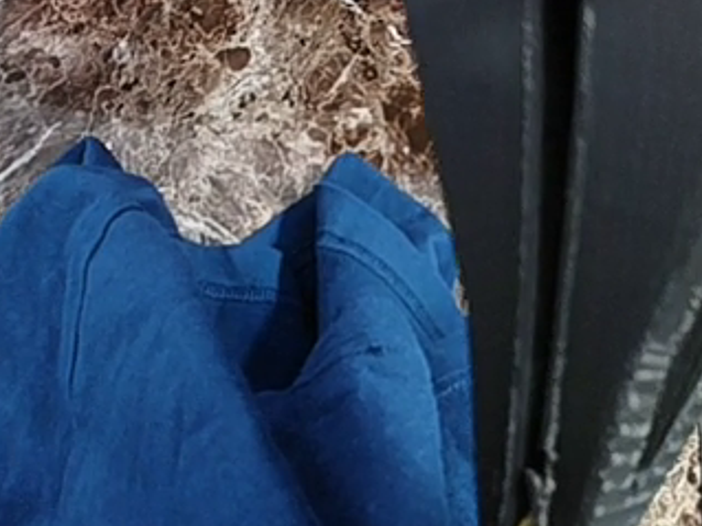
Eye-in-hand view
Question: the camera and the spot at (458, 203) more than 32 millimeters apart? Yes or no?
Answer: Yes.

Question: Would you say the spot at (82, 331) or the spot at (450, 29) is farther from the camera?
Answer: The spot at (82, 331).

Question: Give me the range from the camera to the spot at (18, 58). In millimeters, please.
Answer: 330 millimeters.

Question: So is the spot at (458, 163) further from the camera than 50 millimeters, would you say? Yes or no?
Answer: Yes.

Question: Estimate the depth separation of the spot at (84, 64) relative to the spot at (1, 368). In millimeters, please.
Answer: 96 millimeters.

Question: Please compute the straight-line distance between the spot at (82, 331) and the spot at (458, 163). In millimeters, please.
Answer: 198 millimeters.

